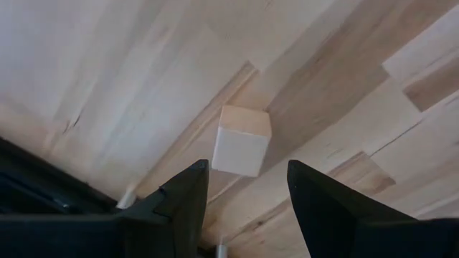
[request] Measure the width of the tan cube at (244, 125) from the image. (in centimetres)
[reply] 2.8 cm.
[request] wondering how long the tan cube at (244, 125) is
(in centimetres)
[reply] 4.0 cm.
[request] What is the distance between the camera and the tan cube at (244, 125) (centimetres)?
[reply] 13.1 cm.
